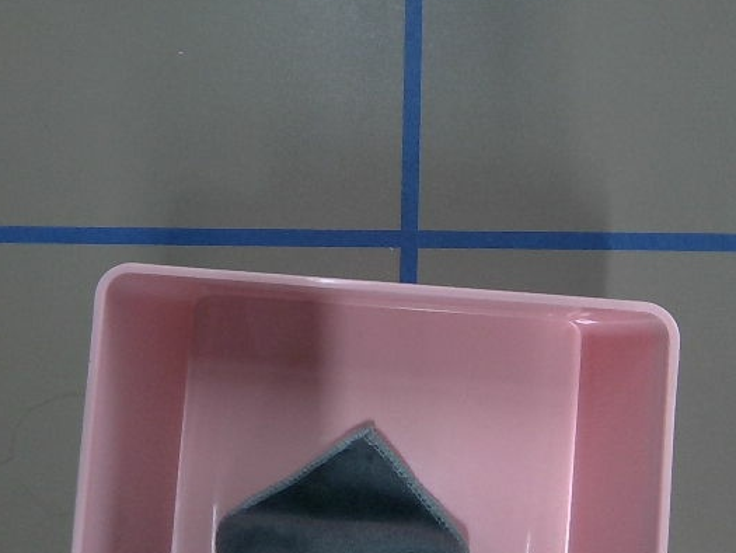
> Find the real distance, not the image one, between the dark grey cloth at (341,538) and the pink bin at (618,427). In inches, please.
6.0 inches
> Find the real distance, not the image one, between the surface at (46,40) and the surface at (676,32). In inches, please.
14.7 inches
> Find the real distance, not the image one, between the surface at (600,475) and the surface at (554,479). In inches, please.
1.4 inches
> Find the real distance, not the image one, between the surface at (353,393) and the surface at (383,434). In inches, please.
1.1 inches
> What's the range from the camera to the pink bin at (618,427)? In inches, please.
12.4 inches
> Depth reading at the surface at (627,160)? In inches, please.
14.7 inches
